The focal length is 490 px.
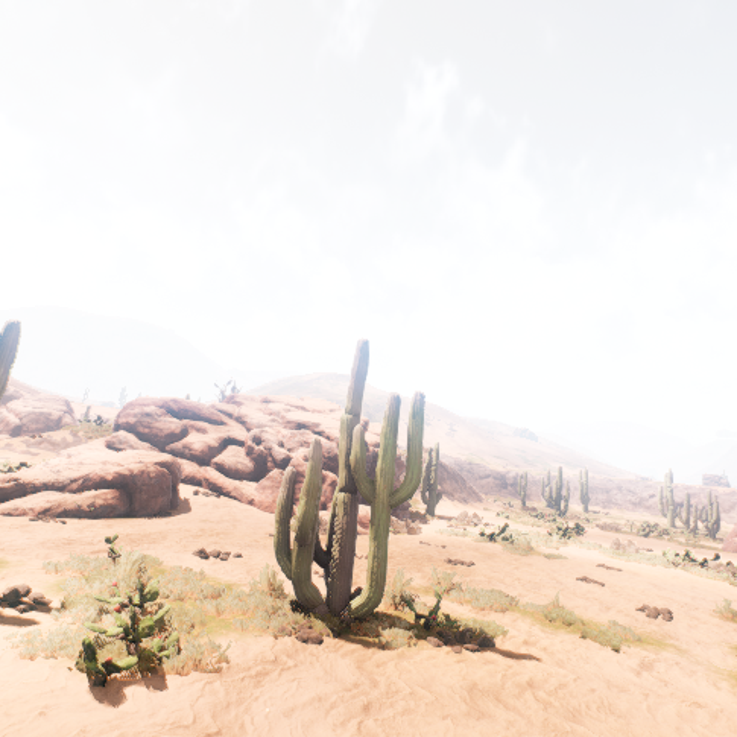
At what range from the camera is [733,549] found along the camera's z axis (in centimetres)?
2341

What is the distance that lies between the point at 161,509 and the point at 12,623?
8.23 m

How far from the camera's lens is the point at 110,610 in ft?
19.0

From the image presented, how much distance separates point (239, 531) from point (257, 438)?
672 cm

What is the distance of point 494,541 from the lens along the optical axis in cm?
1649

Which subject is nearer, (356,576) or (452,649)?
(452,649)

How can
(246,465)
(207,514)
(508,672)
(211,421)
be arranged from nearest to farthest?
1. (508,672)
2. (207,514)
3. (246,465)
4. (211,421)

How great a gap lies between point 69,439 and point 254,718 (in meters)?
19.9

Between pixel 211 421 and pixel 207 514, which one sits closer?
pixel 207 514

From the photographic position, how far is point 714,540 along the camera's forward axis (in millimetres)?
29959

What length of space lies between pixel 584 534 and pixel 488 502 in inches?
589

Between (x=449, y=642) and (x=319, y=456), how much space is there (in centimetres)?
278

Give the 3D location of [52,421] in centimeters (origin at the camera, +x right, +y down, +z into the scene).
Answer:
(-2323, 394, 3675)

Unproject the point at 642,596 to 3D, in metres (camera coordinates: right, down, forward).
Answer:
(5.71, 4.76, 10.26)

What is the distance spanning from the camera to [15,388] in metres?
56.3

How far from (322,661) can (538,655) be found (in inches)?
110

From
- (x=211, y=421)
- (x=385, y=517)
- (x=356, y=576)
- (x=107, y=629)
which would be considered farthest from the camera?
(x=211, y=421)

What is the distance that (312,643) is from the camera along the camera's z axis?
5672mm

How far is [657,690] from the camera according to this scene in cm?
546

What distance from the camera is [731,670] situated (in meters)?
6.36

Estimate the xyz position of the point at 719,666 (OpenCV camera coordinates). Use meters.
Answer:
(4.63, 3.93, 6.51)

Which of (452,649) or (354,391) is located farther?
(354,391)

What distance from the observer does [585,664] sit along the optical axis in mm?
5996
